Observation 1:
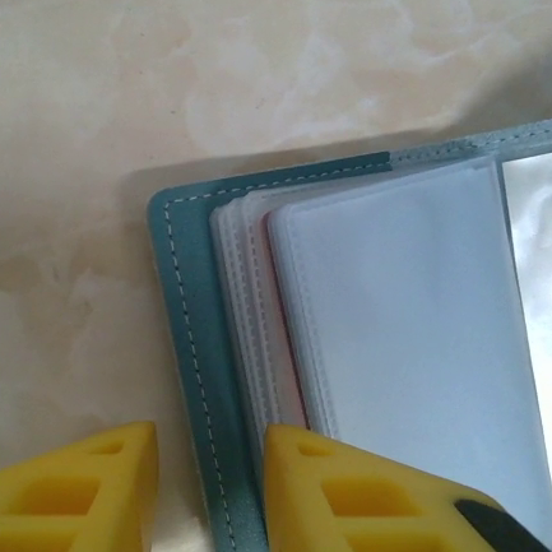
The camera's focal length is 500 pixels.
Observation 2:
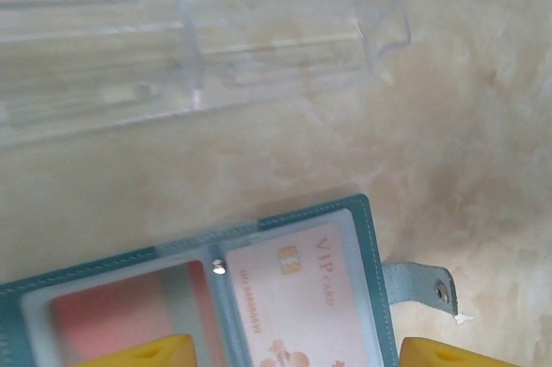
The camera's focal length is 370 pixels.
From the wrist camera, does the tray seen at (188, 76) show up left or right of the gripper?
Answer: left
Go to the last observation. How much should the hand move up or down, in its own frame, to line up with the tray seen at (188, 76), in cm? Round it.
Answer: up 6cm
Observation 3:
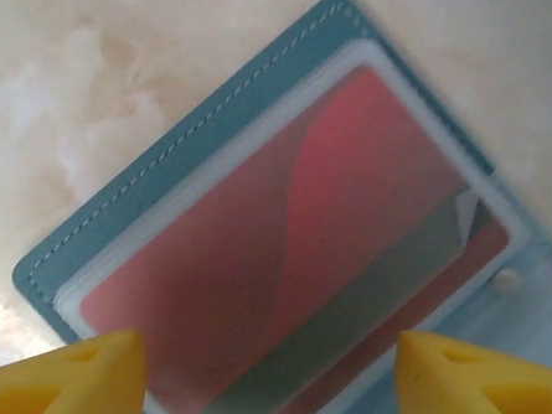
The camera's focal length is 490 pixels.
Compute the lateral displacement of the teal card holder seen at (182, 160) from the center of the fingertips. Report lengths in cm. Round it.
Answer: left 2cm
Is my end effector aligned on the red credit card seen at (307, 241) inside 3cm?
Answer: yes
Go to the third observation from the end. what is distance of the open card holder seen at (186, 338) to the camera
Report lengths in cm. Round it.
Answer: 10cm
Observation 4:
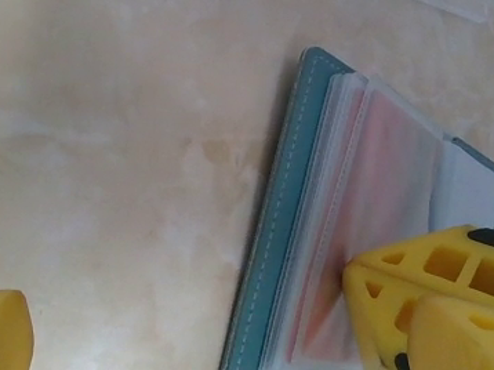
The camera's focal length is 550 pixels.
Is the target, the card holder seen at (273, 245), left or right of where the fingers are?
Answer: right
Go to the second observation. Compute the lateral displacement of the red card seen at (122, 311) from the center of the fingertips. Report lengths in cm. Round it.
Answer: left 6cm
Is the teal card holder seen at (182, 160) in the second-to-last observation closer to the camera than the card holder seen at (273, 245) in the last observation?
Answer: yes
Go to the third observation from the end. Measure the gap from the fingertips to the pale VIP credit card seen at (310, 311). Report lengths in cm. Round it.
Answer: 7cm
